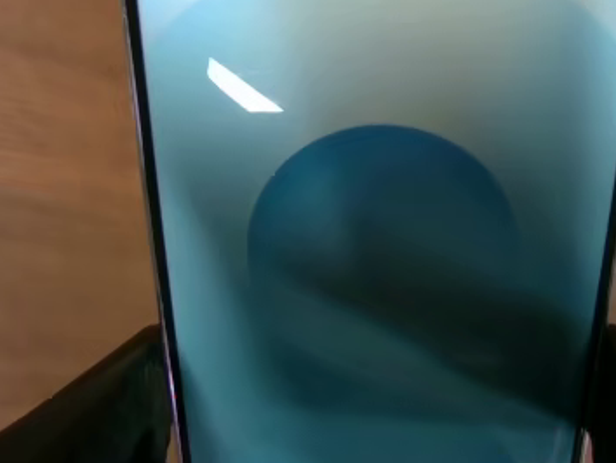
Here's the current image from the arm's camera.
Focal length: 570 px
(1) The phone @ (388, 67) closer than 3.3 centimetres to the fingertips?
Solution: No.
